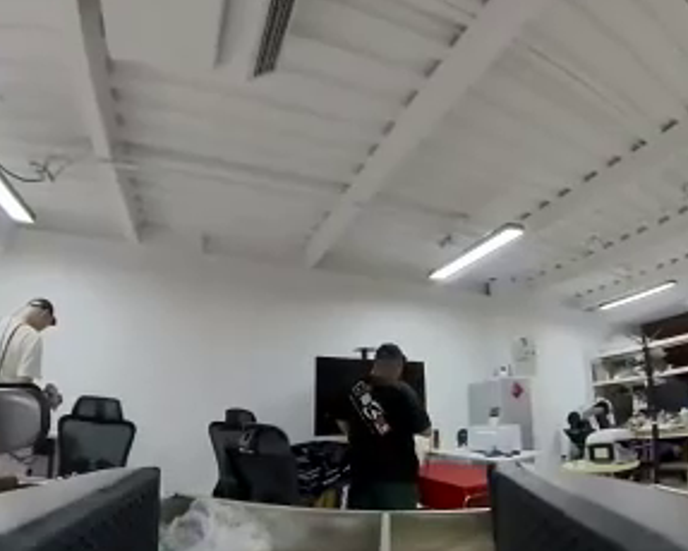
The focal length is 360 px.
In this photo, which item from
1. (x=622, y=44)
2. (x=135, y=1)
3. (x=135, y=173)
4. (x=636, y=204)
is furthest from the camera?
(x=636, y=204)

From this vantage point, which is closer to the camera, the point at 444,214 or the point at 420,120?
the point at 420,120

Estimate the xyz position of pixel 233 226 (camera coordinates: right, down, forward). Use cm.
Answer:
(-109.4, -49.2, 347.0)

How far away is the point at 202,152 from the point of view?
241.7cm

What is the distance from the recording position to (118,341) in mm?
3012

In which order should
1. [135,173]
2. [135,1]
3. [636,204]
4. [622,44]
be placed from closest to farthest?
[135,1], [622,44], [135,173], [636,204]

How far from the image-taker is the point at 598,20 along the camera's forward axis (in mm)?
1386

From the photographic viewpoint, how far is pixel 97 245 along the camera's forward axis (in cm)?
317.5

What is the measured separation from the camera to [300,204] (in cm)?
312.1

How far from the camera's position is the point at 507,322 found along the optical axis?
191.86 inches

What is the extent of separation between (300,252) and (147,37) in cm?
293.1

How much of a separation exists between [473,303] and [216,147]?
378.3cm

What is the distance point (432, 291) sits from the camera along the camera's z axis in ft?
14.995

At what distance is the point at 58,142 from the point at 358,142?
2.189m

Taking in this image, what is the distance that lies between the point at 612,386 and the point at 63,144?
683.1 centimetres

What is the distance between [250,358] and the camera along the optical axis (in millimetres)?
3469

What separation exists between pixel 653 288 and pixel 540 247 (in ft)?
6.560

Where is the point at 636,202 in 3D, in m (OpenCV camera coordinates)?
(2.796, -0.706, 2.901)

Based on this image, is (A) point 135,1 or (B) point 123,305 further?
(B) point 123,305

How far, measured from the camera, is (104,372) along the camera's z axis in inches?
113.33

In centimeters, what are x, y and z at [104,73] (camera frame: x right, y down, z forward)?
(-131.6, -113.3, 161.8)

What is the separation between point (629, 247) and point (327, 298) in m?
3.583

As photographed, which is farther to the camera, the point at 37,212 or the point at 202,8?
the point at 37,212
